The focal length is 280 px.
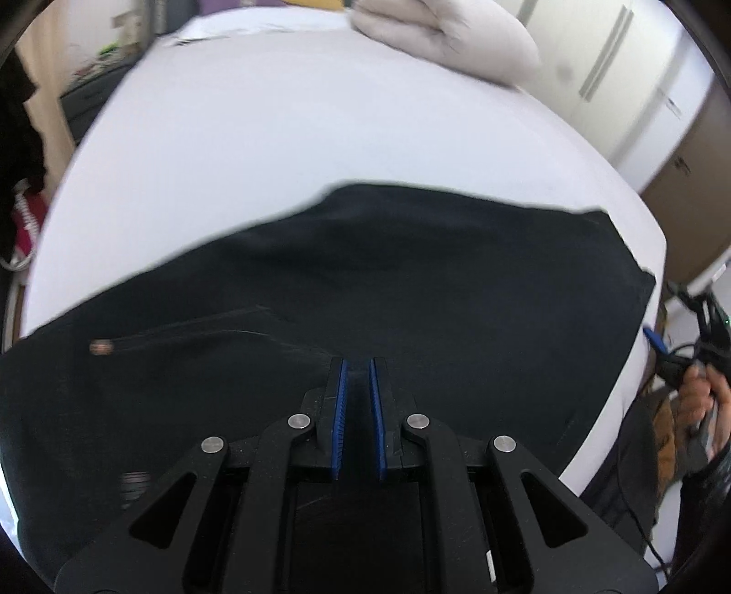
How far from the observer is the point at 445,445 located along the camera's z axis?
2.56 inches

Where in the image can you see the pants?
(411, 293)

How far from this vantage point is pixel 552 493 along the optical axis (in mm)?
45

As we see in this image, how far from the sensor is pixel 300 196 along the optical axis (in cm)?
22.4

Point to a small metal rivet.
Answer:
(102, 348)

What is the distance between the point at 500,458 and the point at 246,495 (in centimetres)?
6.2

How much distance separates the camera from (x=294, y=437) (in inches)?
2.66

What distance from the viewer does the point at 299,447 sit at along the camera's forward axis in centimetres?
6.8

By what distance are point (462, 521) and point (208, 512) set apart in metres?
0.055

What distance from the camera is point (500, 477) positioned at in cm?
5.3

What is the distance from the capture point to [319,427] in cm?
7.5

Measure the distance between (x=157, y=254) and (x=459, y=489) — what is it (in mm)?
228

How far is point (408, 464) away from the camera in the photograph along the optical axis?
65 millimetres

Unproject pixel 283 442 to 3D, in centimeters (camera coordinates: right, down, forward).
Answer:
(-2.0, 3.7, 6.6)

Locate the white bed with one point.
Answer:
(320, 137)

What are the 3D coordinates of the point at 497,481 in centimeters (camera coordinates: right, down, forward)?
(3.4, 4.4, 5.3)
